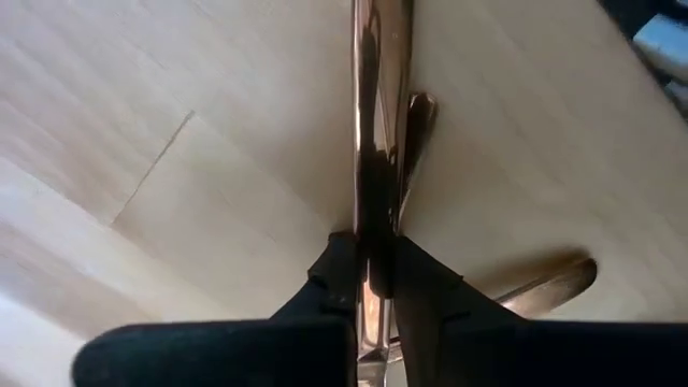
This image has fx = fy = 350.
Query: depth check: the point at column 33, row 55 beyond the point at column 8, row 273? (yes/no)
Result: No
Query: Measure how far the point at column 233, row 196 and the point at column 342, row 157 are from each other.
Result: 1.5 inches
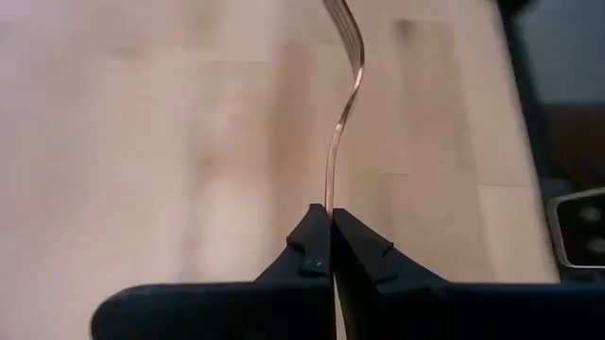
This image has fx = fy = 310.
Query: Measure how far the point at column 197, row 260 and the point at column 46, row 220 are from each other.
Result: 3.5 inches
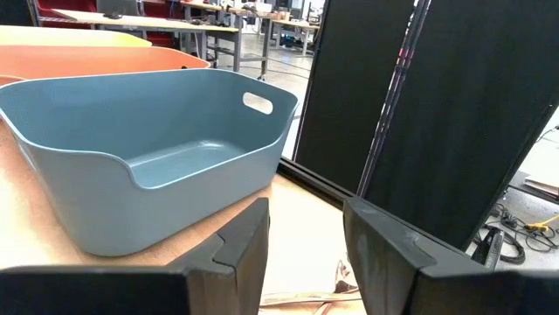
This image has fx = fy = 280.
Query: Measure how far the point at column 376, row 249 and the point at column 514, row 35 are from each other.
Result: 47.3 inches
